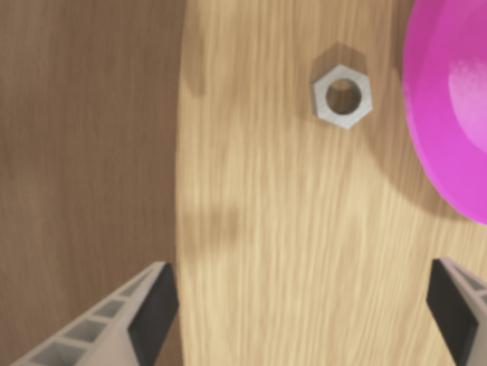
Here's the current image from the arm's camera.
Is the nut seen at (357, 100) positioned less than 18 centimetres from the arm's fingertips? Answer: Yes
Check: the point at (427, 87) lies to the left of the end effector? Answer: No
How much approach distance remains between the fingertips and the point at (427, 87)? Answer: 8.1 centimetres
